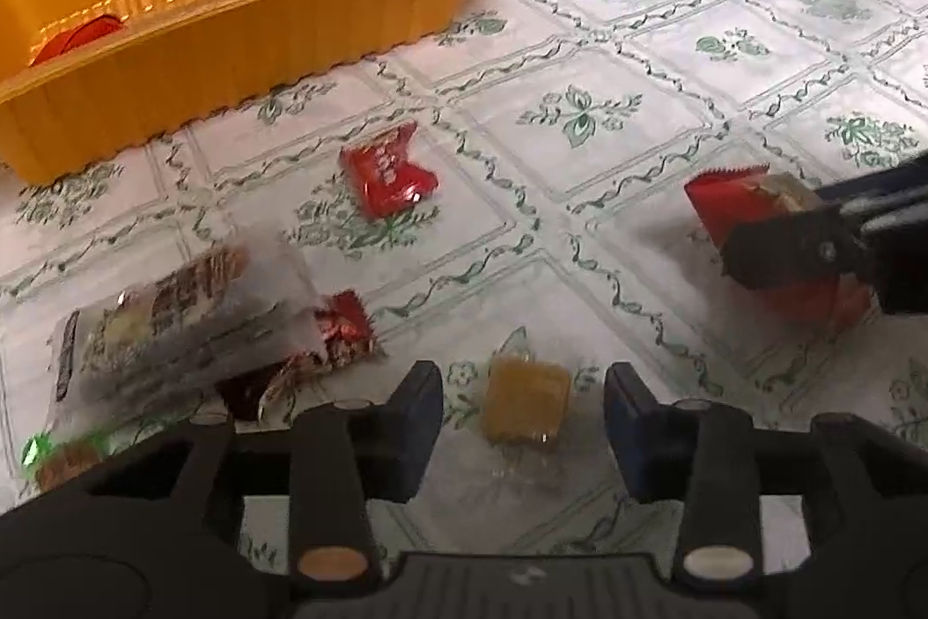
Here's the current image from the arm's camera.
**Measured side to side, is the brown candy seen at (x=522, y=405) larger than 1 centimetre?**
Yes

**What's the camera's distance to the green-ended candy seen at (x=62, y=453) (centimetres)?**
Roughly 13.6 centimetres

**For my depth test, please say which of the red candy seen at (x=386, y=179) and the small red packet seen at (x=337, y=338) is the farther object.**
The red candy

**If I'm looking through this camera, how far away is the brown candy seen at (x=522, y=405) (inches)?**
Roughly 6.6 inches

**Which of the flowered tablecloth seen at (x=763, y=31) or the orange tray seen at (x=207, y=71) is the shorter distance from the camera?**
The orange tray

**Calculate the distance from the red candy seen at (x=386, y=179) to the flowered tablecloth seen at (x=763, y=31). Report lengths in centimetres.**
Roughly 22.1 centimetres

